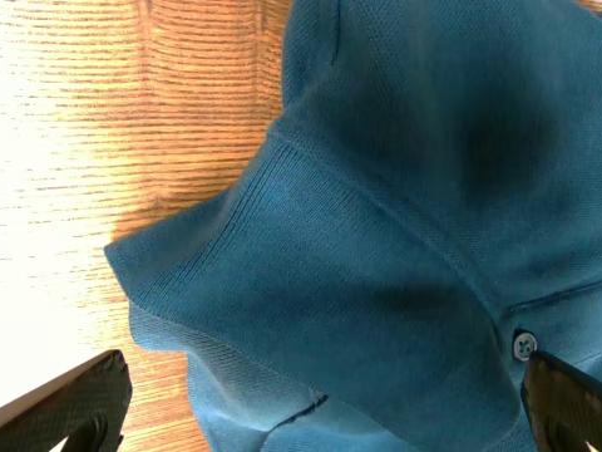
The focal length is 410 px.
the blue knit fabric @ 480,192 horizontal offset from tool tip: right by 5.1 centimeters
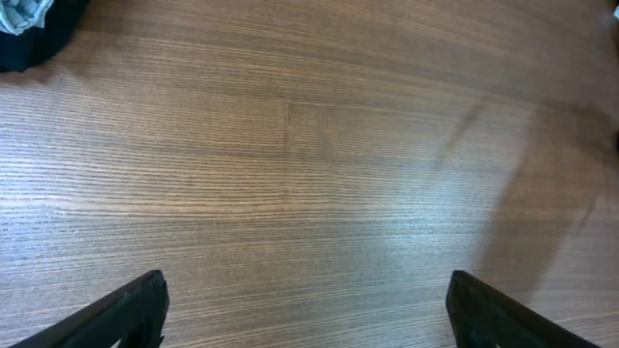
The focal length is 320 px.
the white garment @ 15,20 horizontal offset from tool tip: left by 15.6 centimeters
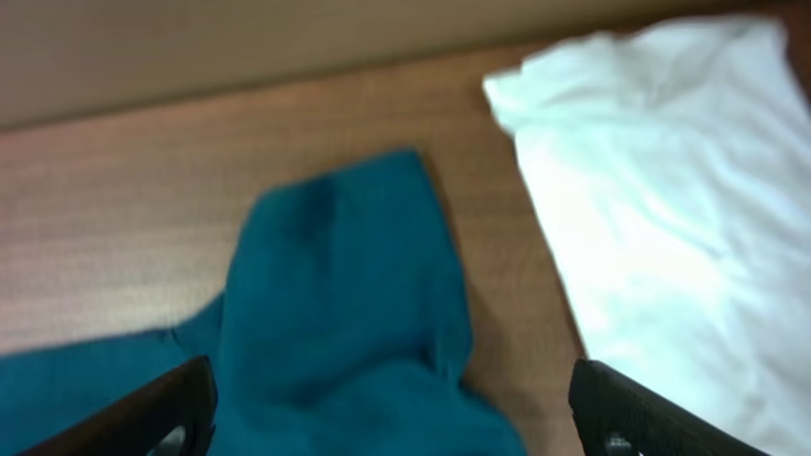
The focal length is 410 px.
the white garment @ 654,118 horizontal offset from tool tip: right by 15.1 centimeters
